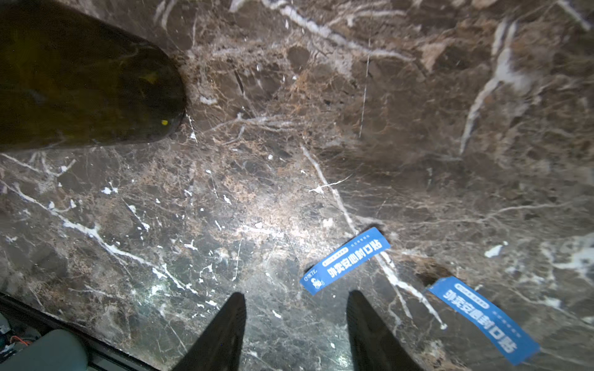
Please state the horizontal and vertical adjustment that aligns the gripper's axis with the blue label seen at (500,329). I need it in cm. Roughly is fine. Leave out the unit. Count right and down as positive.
14, 6
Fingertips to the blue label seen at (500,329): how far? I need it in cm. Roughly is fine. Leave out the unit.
16
